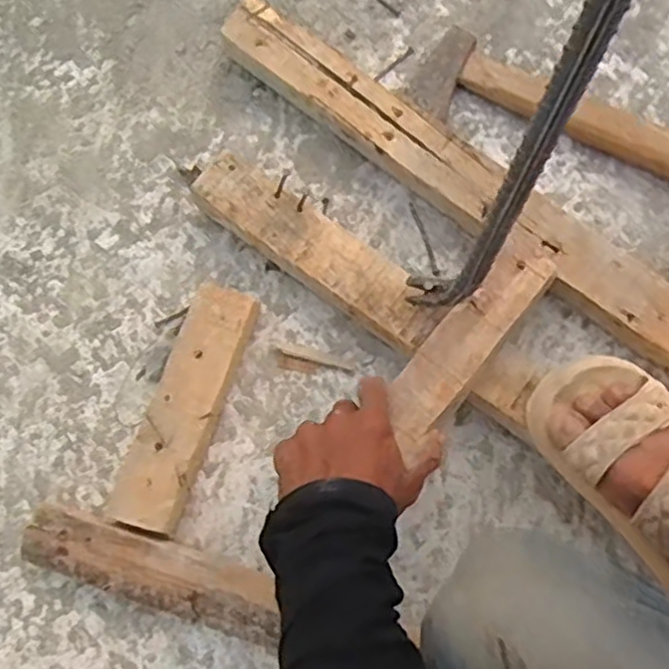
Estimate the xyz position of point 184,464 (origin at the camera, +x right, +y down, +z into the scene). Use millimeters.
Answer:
(-124, 107, 574)

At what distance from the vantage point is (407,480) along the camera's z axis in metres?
0.473

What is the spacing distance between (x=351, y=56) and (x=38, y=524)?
1.739ft

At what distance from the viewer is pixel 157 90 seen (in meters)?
0.708

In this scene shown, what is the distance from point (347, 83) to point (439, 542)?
424 mm

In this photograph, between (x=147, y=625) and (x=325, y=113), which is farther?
(x=325, y=113)

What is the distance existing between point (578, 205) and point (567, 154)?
0.173 ft

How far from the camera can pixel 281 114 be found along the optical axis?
0.694m

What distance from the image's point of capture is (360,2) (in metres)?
0.731

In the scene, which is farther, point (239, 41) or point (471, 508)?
point (239, 41)

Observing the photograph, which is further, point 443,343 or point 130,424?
point 130,424

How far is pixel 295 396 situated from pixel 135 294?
0.594 feet

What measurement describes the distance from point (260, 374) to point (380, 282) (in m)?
0.137

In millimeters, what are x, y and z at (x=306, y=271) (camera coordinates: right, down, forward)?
(-25, -55, 607)

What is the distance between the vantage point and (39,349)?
642mm

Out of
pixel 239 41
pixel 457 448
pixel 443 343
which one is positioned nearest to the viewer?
pixel 443 343

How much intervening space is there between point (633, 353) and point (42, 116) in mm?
618

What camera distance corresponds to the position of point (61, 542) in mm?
558

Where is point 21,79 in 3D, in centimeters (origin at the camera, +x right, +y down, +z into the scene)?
(-32.4, -26.4, 71.7)

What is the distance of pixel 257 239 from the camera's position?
24.23 inches

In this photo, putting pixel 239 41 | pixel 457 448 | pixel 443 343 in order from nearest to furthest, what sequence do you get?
pixel 443 343 → pixel 457 448 → pixel 239 41

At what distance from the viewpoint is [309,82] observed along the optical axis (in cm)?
65.6

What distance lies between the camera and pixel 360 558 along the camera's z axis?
39.7 centimetres
